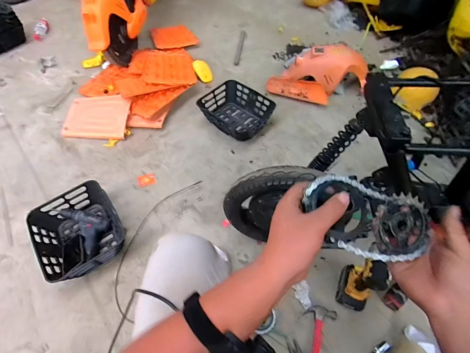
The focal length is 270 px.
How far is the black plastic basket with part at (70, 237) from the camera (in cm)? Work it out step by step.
Edge pixels: (35, 254), (117, 213)
Physical size ≈ 33.1 cm
Size in the image = √((117 - 35)² + (254 - 213)²) = 92 px
Distance from the camera = focal length × physical size / size in the image = 270 × 33.1 / 92 = 97.1 cm
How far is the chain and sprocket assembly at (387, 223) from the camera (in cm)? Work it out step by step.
Edge pixels: (302, 198), (428, 246)
Physical size ≈ 18.0 cm
Size in the image = √((428 - 302)² + (246 - 198)²) = 135 px
Distance from the camera = focal length × physical size / size in the image = 270 × 18.0 / 135 = 36.0 cm
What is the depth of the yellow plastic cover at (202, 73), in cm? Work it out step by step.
Edge pixels: (196, 59), (209, 82)
Physical size ≈ 14.1 cm
Size in the image = √((209 - 196)² + (82 - 59)²) = 26 px
Distance from the camera = focal length × physical size / size in the image = 270 × 14.1 / 26 = 146.4 cm
